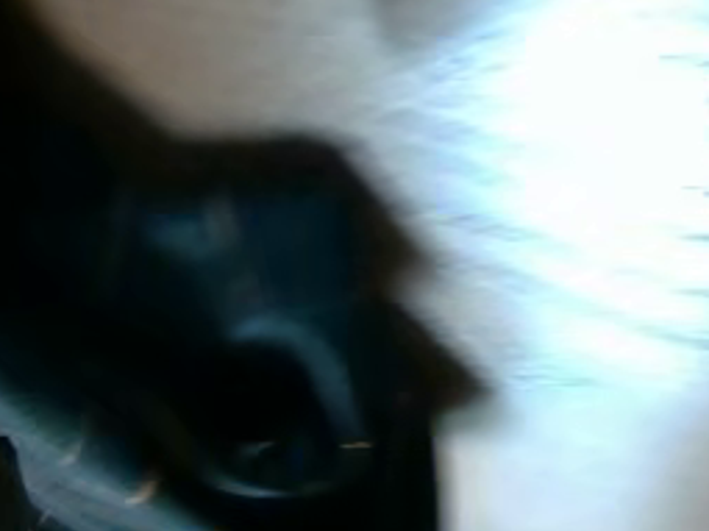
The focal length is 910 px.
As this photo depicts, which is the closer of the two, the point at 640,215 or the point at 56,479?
the point at 640,215

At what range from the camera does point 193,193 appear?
15.2cm

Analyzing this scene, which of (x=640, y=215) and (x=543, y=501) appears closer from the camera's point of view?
(x=640, y=215)

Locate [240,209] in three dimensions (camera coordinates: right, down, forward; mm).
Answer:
(-17, -9, 143)

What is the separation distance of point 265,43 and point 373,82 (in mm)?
17

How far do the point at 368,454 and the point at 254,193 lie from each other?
51 mm

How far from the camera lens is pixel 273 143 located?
0.453 ft

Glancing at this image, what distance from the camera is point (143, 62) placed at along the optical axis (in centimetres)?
13.9

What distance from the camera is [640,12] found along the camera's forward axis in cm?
9.9

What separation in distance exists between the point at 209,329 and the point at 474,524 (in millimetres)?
71

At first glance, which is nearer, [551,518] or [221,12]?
[221,12]

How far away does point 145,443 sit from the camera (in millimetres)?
157

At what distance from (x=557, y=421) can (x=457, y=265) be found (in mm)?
35

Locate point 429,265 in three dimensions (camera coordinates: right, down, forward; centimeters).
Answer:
(1.2, 0.0, 14.2)

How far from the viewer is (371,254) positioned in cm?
14.6

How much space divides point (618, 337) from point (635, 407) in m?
0.016

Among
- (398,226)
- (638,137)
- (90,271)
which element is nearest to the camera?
(638,137)

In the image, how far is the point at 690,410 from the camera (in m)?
0.139

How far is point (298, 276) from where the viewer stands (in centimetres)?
14.4

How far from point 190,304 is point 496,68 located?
6.9 centimetres

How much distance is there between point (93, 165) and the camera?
0.518ft

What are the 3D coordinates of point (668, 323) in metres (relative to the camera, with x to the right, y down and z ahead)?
(0.046, 0.008, 0.129)

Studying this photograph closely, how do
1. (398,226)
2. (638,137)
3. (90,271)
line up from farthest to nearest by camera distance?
(90,271) > (398,226) > (638,137)
